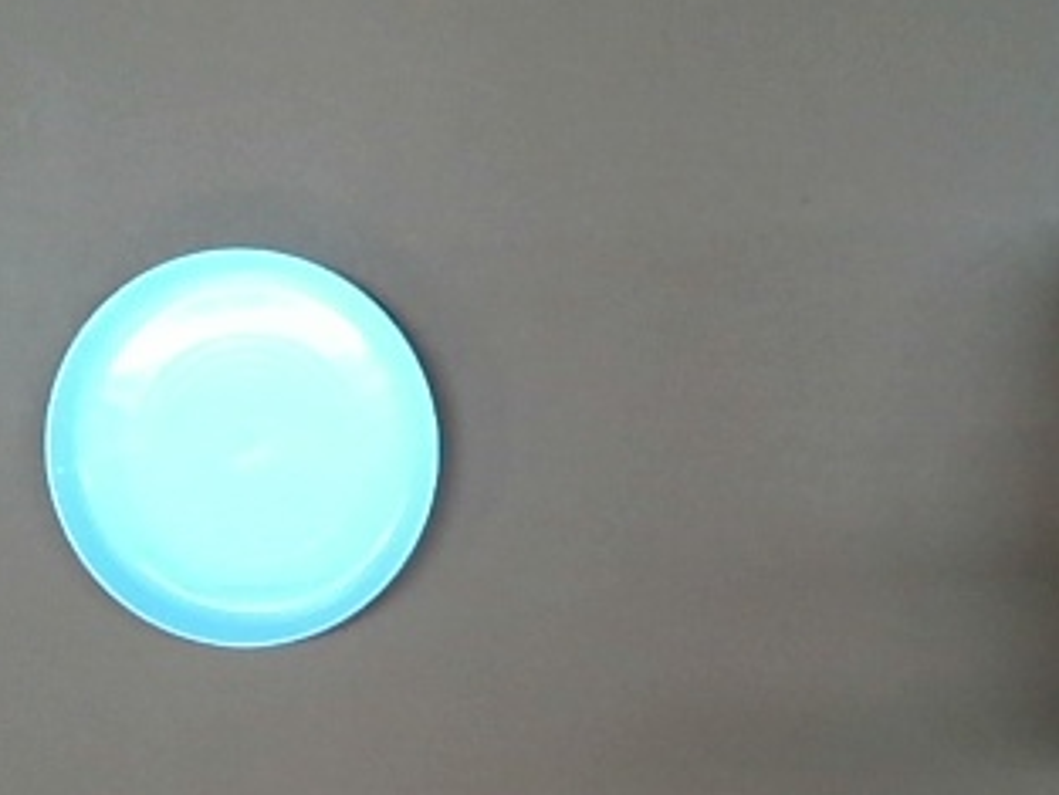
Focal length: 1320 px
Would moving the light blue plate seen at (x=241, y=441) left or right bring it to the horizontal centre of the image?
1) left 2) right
2) right
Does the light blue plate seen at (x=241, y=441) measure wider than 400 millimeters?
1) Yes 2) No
2) No
